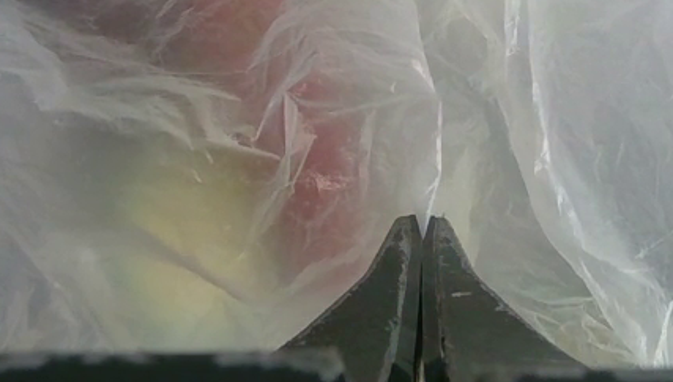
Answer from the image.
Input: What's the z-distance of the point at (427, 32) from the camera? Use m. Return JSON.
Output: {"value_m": 0.187}
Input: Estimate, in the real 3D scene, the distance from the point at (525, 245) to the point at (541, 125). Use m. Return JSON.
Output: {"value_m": 0.032}
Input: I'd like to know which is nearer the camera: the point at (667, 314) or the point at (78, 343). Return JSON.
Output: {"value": "point at (667, 314)"}
